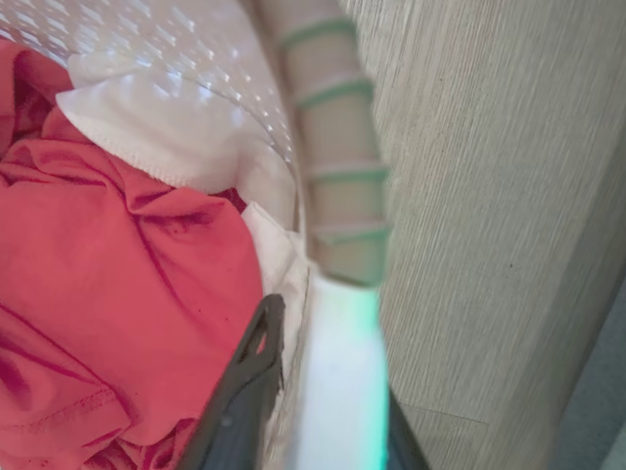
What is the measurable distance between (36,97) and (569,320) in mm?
333

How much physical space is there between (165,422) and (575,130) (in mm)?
285

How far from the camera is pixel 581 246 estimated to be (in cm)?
24.8

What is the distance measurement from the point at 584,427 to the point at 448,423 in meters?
0.112

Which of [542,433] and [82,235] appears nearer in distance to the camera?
[82,235]

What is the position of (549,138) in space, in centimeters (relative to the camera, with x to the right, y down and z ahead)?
(14.8, -6.0, 24.4)

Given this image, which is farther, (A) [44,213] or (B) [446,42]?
(B) [446,42]

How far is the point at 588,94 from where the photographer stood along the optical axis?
23.8cm

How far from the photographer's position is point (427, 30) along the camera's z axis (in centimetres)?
24.3

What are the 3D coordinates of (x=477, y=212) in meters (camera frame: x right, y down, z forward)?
(0.107, -0.014, 0.254)

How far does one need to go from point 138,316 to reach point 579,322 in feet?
0.879

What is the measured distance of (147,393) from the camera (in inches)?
6.88

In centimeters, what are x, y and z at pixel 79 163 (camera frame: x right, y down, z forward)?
(-10.2, -3.1, 16.3)

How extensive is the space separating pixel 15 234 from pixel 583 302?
319mm

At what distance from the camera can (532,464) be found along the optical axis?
0.894ft

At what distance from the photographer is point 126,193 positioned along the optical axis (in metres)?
0.161

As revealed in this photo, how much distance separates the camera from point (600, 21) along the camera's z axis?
0.762 ft

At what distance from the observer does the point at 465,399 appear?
0.888 feet

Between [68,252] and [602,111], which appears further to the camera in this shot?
[602,111]

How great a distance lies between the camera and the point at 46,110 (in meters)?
0.180

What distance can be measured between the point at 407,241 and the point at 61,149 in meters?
0.204
